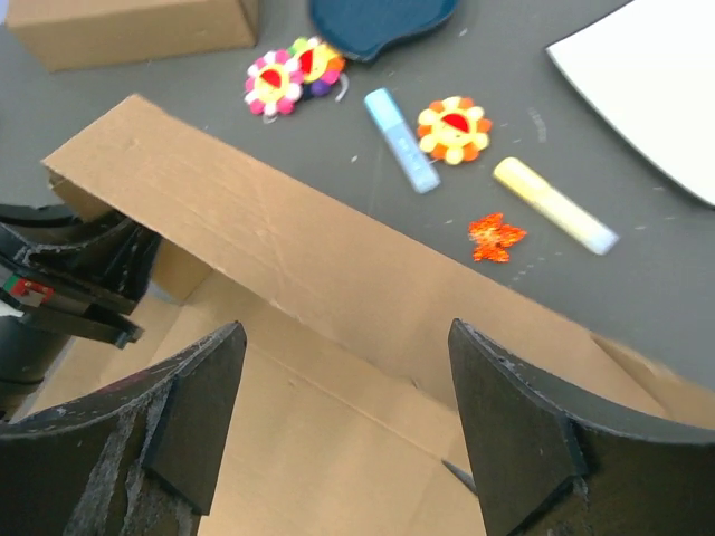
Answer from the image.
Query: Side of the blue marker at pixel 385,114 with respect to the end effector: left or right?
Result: right
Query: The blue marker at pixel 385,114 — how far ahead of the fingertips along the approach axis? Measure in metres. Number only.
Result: 0.309
